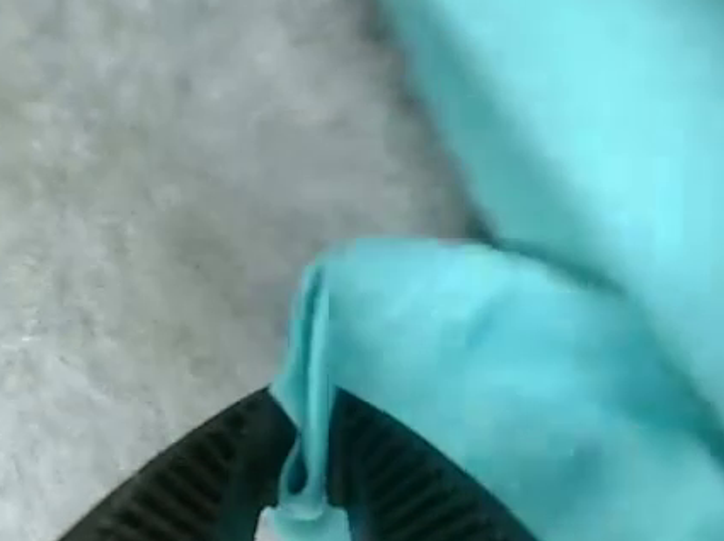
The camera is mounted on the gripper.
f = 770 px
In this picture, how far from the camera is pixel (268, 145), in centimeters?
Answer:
The camera is 13.0 cm from pixel (268, 145).
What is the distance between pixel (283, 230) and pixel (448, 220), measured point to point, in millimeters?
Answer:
29 mm or so.
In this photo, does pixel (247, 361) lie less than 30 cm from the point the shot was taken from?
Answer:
yep
